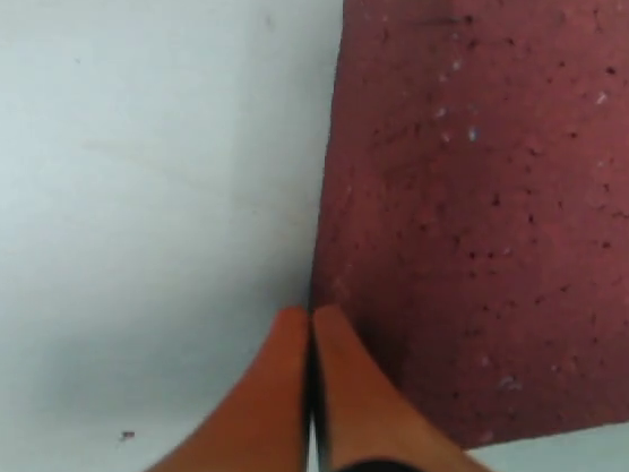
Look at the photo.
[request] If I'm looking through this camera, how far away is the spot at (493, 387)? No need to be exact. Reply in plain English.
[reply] In this image, the depth of the spot at (493, 387) is roughly 11 cm.
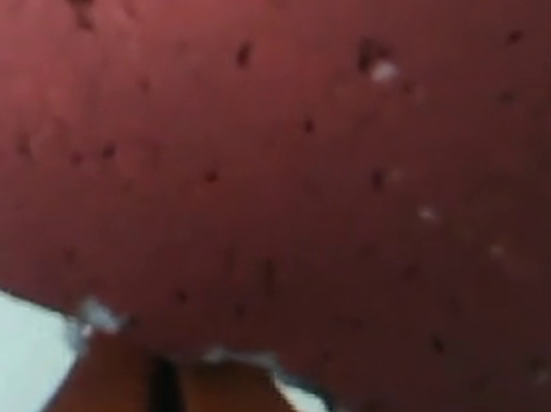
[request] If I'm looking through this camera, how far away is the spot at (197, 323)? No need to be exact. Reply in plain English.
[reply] In this image, the depth of the spot at (197, 323) is roughly 9 cm.
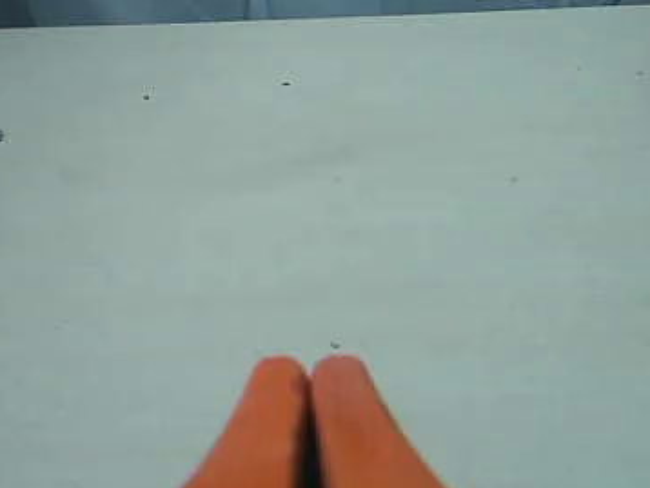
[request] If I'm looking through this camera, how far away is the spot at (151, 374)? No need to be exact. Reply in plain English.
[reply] In this image, the depth of the spot at (151, 374) is roughly 37 cm.
